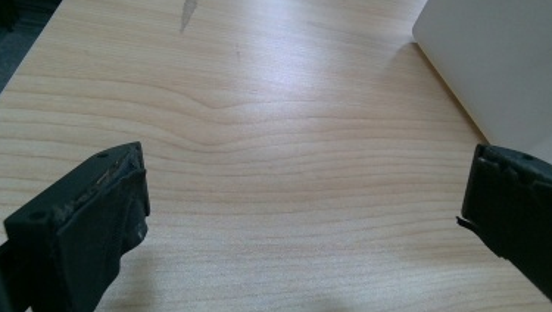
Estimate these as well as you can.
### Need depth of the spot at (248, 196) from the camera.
about 13.6 cm

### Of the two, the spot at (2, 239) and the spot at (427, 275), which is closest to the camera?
the spot at (2, 239)

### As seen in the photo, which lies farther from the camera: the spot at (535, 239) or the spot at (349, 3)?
the spot at (349, 3)

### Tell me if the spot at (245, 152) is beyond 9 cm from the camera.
yes

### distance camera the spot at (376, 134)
about 18.3 cm

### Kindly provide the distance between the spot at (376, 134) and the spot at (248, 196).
about 8.8 cm

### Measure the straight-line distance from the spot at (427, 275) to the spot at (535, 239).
about 6.4 cm

